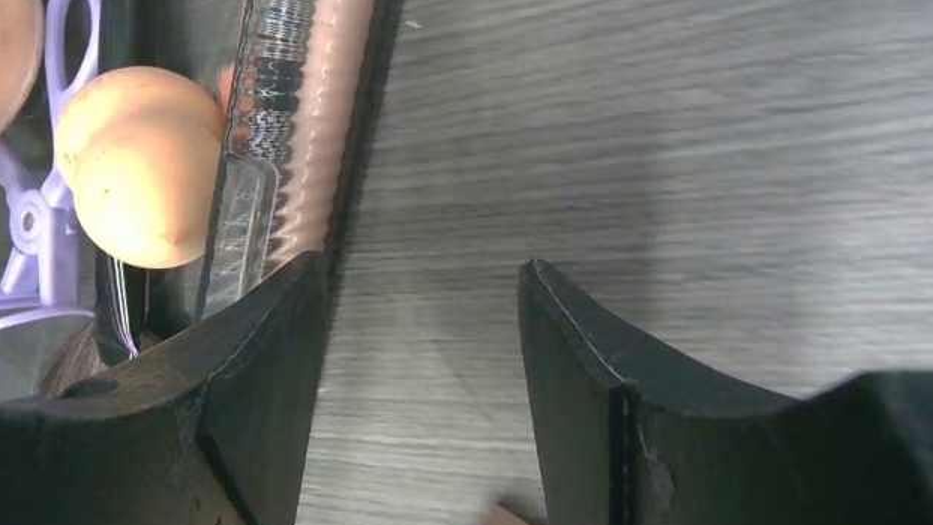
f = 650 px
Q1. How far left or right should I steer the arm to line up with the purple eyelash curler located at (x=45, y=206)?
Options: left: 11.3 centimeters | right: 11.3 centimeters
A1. left: 11.3 centimeters

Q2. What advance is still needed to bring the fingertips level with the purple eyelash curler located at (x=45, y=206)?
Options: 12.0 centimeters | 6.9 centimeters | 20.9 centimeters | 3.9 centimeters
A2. 3.9 centimeters

